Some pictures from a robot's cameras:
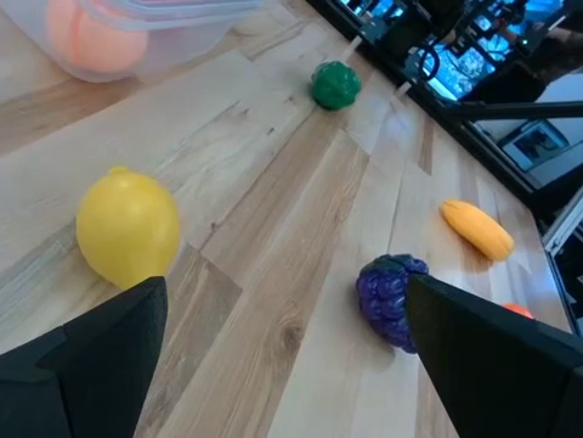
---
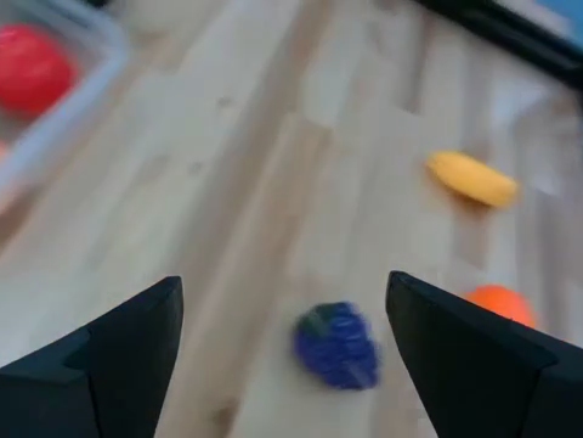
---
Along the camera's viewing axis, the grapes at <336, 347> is 23.4 cm out.
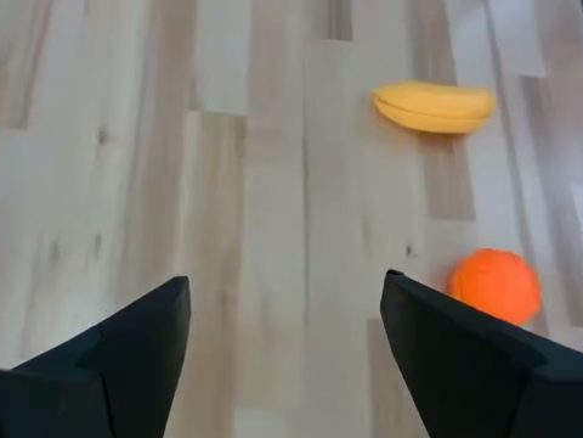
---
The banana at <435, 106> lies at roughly 28.6 cm from the camera.
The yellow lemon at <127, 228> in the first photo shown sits 15.3 cm from the camera.
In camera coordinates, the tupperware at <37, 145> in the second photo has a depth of 21.3 cm.
